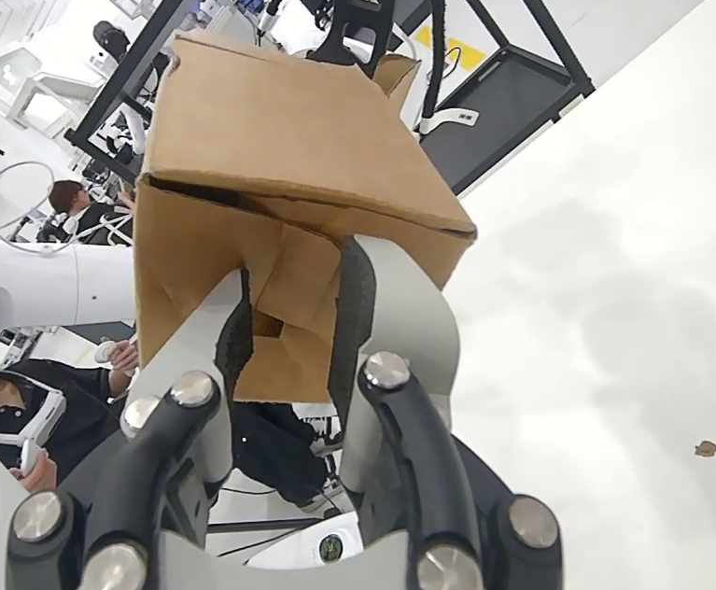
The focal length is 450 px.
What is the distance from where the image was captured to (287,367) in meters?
0.157

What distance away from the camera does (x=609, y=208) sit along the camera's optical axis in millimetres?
494

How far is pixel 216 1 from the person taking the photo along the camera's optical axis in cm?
408.7

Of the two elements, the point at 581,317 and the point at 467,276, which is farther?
the point at 467,276

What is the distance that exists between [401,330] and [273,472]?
108.4 cm

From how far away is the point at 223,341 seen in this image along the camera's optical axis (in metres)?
0.097

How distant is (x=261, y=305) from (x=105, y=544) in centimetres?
7.6

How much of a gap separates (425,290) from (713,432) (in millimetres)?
357

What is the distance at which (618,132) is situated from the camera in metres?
0.531

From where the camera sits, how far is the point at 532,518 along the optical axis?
75mm

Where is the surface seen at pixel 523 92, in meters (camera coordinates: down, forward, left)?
(-0.459, 1.033, -0.381)

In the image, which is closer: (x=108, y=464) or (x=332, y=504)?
(x=108, y=464)

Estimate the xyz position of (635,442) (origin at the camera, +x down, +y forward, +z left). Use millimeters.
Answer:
(115, 381, -213)

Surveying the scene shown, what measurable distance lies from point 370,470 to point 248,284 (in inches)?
2.09

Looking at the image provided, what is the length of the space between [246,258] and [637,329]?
16.01 inches

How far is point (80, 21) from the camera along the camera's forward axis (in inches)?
182.72

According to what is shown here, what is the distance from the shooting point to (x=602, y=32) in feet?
5.693

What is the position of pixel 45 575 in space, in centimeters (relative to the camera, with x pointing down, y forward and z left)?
(3.9, 6.0, 4.3)

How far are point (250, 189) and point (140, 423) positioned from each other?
62 millimetres

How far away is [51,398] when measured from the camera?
0.999 meters

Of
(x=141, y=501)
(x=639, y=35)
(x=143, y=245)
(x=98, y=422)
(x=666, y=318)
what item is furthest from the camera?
(x=639, y=35)

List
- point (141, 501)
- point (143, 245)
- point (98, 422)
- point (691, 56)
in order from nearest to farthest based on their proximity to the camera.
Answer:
point (141, 501)
point (143, 245)
point (691, 56)
point (98, 422)

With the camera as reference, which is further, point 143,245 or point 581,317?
point 581,317
